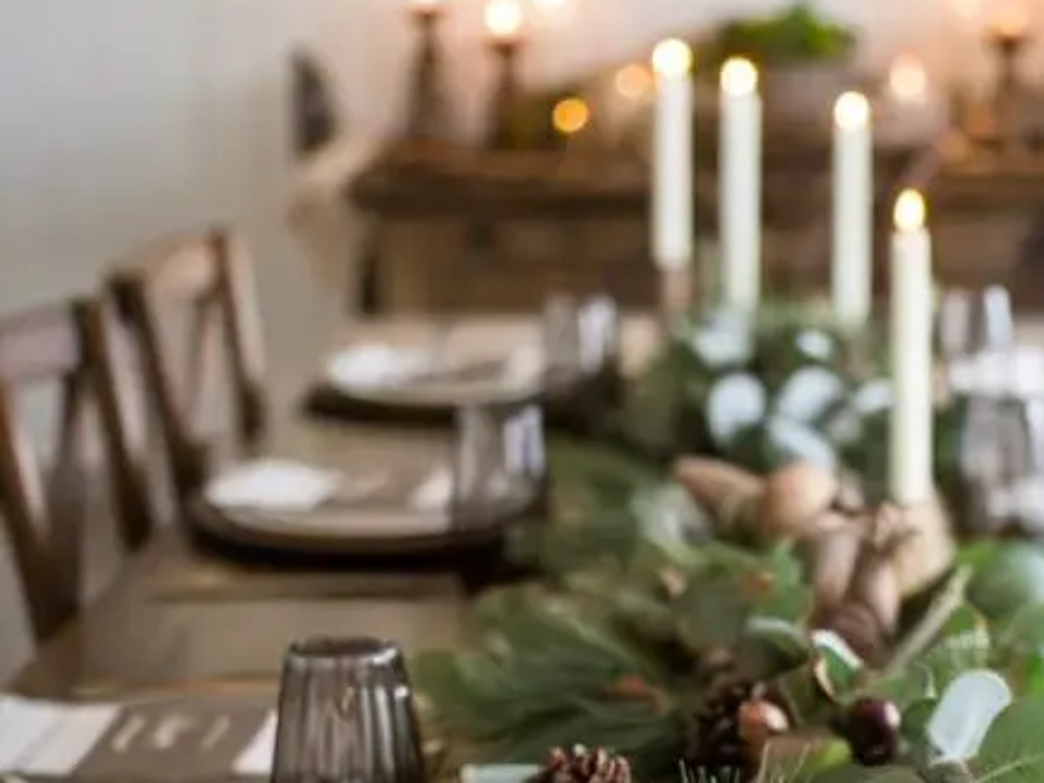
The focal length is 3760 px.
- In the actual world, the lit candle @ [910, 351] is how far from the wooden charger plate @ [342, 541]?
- 2.0 feet.
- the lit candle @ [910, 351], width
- 0.1 feet.
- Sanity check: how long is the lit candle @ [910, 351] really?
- 0.7 feet.
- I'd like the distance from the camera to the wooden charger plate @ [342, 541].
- 10.1 feet.
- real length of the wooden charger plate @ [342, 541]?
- 0.9 feet.
